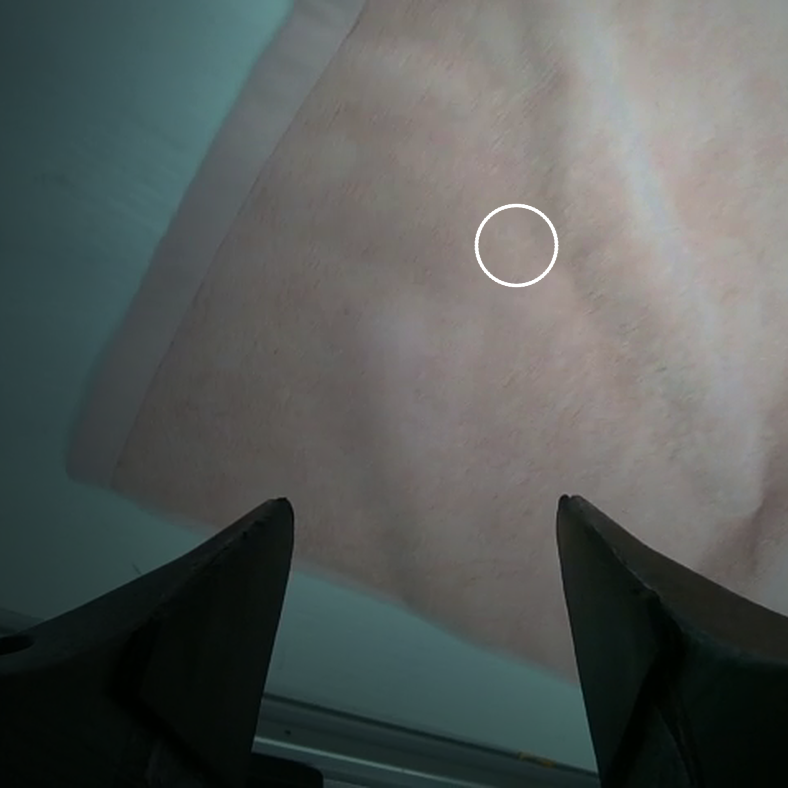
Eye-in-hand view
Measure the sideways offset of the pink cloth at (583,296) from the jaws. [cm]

Approximately 5.1 centimeters right.

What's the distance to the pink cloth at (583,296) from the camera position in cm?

It's about 22.5 centimeters away.

